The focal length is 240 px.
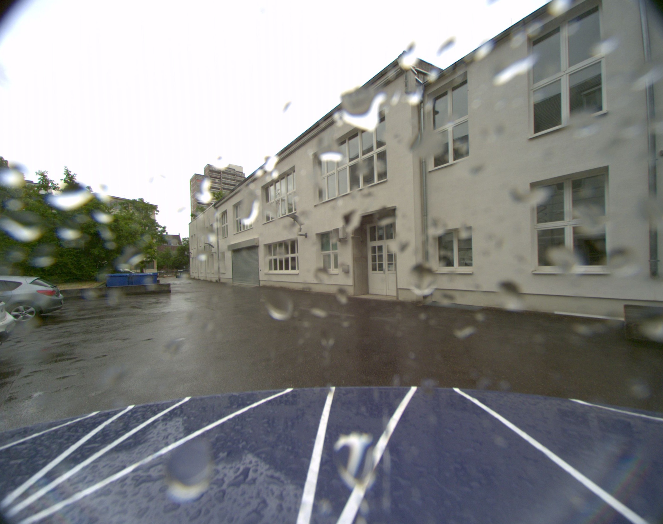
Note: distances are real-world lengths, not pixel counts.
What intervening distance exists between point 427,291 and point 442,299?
0.55 metres

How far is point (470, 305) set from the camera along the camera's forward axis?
7.56 m

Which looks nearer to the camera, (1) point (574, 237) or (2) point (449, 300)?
(1) point (574, 237)

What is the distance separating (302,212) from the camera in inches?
539

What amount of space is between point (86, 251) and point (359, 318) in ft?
78.1

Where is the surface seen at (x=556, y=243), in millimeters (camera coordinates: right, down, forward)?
(6728, -543, 7153)

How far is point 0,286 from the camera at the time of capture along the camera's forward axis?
7.34 meters

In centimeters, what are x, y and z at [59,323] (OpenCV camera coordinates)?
(-897, 202, 801)

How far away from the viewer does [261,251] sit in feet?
59.9

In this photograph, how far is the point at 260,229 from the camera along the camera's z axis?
59.7 ft

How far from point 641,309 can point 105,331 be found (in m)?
12.9

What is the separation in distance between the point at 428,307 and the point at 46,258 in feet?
81.4

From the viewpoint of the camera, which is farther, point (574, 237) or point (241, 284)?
point (241, 284)

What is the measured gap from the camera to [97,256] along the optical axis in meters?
18.8

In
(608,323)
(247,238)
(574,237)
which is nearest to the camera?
(608,323)

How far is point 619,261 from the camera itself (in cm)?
515

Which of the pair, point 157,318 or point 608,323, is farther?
point 157,318

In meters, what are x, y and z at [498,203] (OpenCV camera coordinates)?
(4.81, -1.67, 6.92)

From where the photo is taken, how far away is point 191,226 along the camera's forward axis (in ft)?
125

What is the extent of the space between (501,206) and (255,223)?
640 inches

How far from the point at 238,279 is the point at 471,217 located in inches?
785

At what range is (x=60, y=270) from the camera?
17444 millimetres

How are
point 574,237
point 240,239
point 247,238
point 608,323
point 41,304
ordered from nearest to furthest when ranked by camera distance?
1. point 608,323
2. point 574,237
3. point 41,304
4. point 247,238
5. point 240,239
